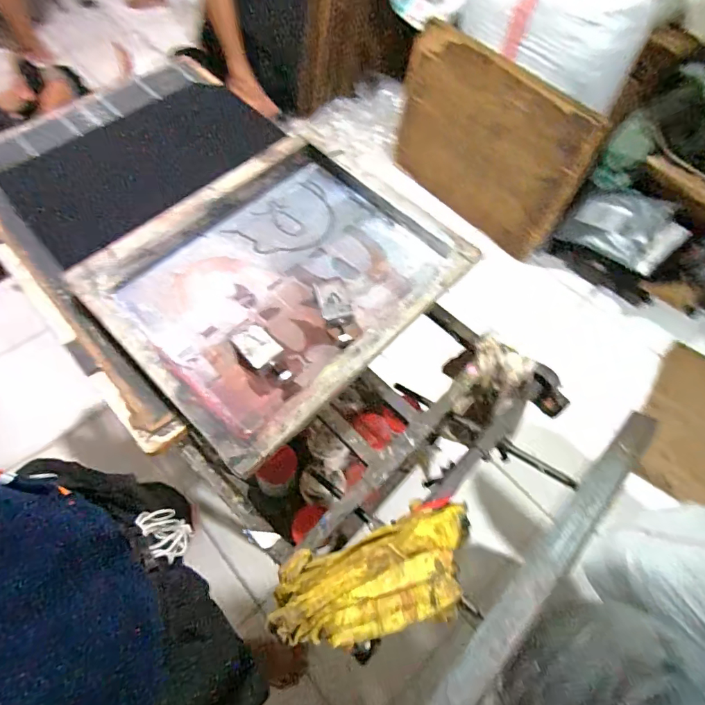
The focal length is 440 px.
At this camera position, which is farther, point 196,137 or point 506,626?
point 196,137

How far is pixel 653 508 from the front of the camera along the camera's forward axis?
1233mm

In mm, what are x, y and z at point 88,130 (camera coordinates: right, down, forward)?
(-596, -502, 999)

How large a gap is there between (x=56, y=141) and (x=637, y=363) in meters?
2.007

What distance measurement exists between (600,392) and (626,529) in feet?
2.477

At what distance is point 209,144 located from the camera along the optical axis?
1118 mm

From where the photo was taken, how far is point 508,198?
66.42 inches

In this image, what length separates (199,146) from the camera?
1.109 meters

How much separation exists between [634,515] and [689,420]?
27.31 inches

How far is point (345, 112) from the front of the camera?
2222 millimetres

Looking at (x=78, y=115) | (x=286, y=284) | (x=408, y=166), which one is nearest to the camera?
(x=286, y=284)

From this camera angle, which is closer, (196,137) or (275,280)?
(275,280)

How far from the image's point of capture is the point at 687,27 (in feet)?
5.452

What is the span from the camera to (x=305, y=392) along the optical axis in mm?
682

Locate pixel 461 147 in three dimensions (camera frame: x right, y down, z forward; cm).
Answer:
(42.5, -80.3, 173.4)

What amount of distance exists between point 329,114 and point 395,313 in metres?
1.808

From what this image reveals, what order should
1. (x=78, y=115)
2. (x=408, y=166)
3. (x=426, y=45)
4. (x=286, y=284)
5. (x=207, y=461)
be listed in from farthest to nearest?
(x=408, y=166)
(x=426, y=45)
(x=78, y=115)
(x=286, y=284)
(x=207, y=461)

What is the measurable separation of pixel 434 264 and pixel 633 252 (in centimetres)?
121.8

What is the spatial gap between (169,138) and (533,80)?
1.159 meters

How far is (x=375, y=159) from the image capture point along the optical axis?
2.179 meters

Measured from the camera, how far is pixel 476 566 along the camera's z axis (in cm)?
122.6

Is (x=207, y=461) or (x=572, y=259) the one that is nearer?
(x=207, y=461)

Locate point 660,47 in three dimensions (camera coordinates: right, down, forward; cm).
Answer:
(115.3, -114.3, 166.0)
